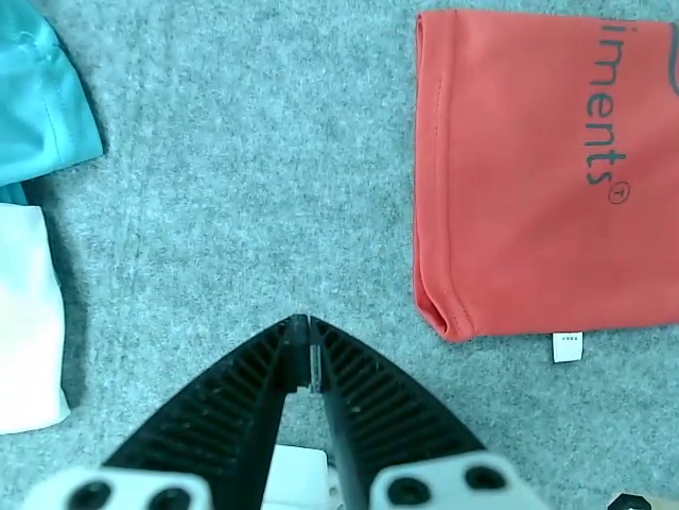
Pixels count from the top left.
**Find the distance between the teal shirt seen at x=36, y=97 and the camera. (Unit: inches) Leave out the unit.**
7.9

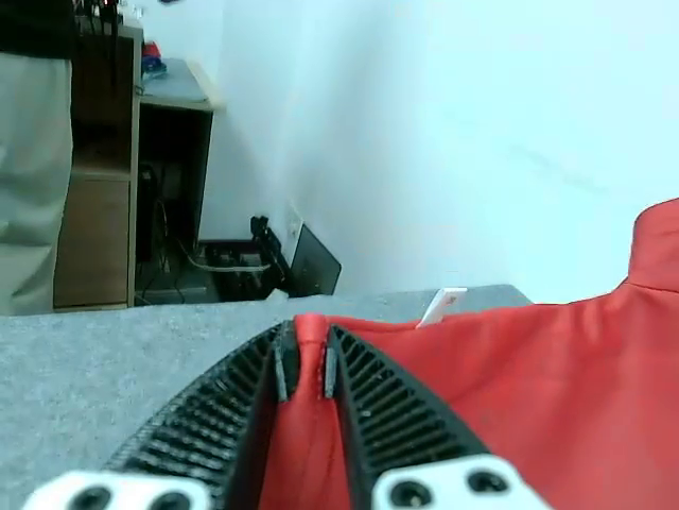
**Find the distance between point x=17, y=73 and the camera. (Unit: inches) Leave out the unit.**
30.6

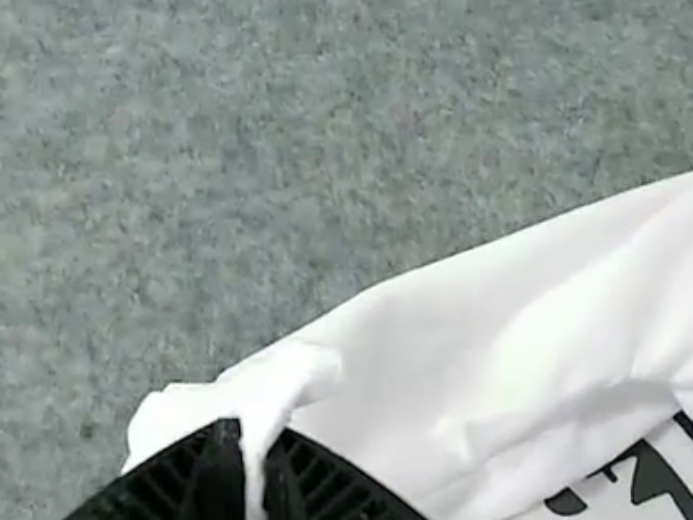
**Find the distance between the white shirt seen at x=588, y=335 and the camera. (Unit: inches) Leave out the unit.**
7.2

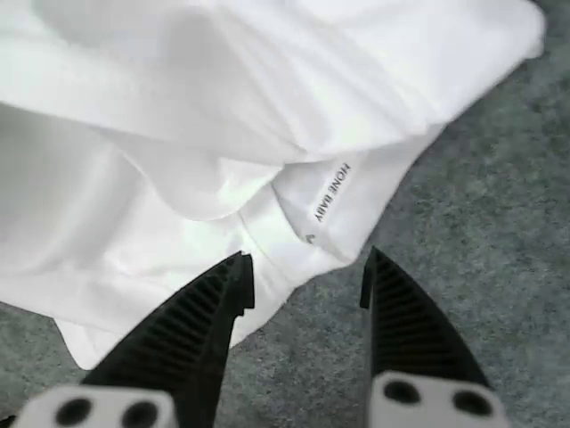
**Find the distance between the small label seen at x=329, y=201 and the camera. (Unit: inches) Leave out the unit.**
7.0

